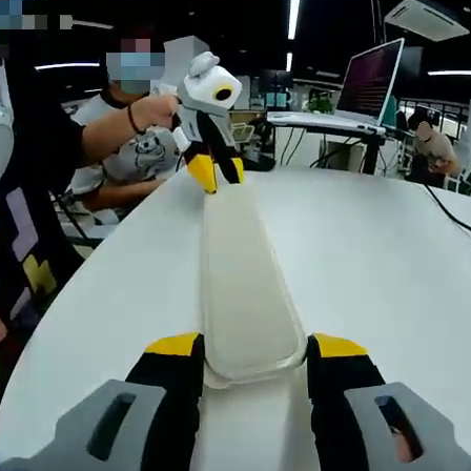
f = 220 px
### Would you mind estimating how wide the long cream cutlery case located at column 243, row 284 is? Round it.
My estimate is 6 centimetres.

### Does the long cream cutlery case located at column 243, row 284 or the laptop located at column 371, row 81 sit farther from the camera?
The laptop is the farther one.

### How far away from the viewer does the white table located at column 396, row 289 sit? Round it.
I'd say 18 centimetres.

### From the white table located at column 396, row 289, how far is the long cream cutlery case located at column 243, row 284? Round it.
The distance is about 15 centimetres.

